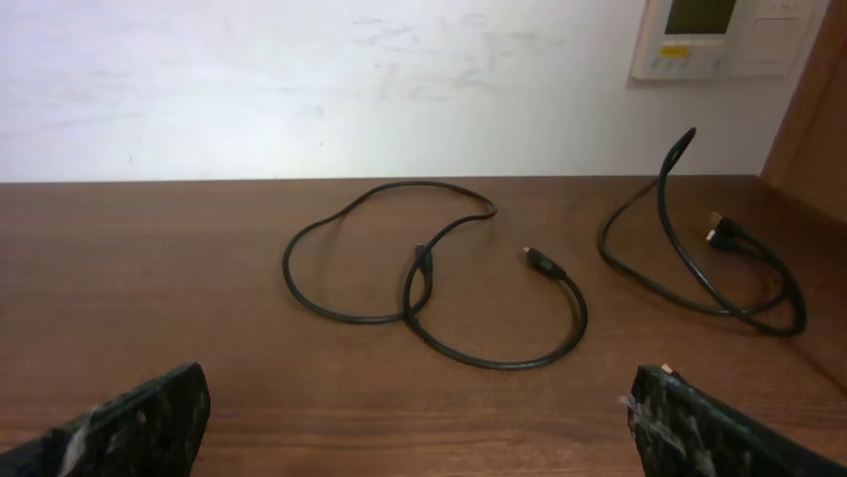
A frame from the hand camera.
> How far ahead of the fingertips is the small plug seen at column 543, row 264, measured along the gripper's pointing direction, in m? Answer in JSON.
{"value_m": 0.298}
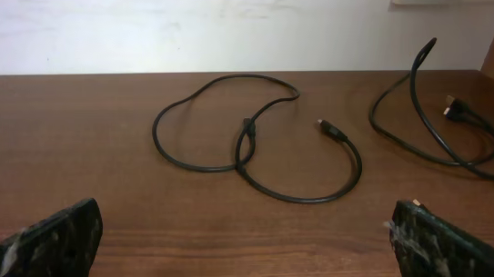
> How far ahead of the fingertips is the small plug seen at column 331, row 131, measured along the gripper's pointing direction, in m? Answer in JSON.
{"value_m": 0.298}
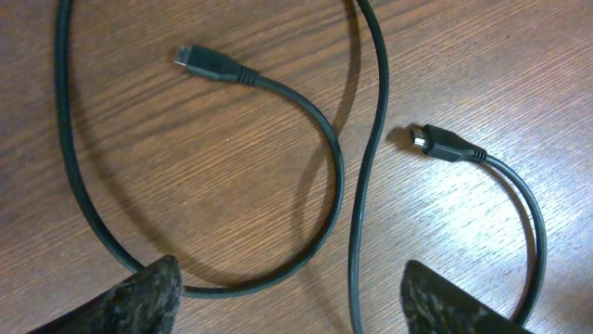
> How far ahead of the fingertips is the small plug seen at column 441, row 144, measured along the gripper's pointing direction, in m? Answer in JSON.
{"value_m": 0.098}
